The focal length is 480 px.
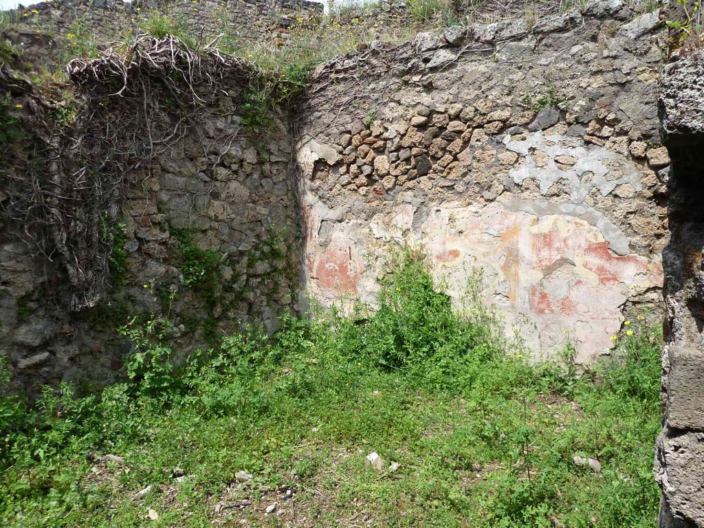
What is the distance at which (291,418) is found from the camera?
11.3 ft

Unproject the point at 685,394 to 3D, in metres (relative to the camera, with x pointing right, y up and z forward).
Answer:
(1.04, -0.41, 1.51)

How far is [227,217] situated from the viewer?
4.68 metres

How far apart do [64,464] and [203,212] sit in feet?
7.64

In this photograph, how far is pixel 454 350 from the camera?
4055 mm

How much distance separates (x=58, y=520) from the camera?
253 cm

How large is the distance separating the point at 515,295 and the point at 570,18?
7.42ft

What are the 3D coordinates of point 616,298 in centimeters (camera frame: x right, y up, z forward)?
(199, -26, 364)

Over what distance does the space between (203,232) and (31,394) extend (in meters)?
1.85

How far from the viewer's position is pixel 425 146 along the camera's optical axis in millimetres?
4559

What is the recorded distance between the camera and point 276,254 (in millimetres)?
5055

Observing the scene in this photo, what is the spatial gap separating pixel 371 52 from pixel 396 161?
1.14 meters

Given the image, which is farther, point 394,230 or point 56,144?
point 394,230

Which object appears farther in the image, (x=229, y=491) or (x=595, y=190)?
(x=595, y=190)

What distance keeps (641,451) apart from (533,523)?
2.77ft

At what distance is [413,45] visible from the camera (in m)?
4.61

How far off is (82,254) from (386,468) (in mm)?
2679

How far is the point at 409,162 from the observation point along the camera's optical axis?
4.66 metres

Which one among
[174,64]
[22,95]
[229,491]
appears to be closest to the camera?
[229,491]

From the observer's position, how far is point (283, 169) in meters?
5.23

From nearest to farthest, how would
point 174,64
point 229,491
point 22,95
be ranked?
point 229,491
point 22,95
point 174,64

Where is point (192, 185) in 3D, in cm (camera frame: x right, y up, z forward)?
(-148, 72, 445)

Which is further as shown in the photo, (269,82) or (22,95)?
(269,82)
